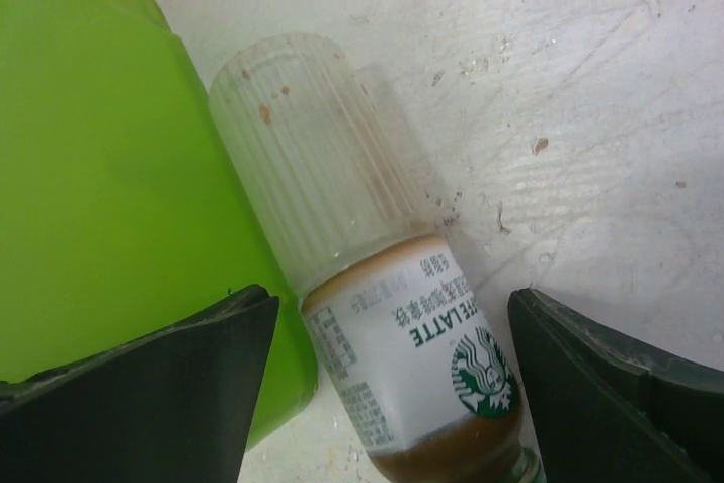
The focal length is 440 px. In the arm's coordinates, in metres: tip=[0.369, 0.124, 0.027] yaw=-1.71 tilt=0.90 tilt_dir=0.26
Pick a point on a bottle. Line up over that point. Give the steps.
Bottle: at (399, 329)
Where the gripper would land: (391, 296)
Error right in the picture: about 0.017 m
Error up in the picture: about -0.003 m
Picture right, in the arm's axes = (cos(yaw), sin(yaw)) = (cos(-1.71), sin(-1.71)) = (-0.139, -0.990)
Picture up, in the arm's axes = (-sin(yaw), cos(yaw)) = (0.990, -0.139)
Move = error right * picture right + error up * picture up = 0.017 * (-0.139, -0.990) + (-0.003) * (0.990, -0.139) = (-0.005, -0.016) m
Target = tip + move = (0.369, 0.124) + (-0.005, -0.016) = (0.364, 0.108) m
Length of the move = sqrt((-0.005)^2 + (-0.016)^2) = 0.017 m
Lined up before moving (within 0.02 m)? 0.017 < 0.02, so yes
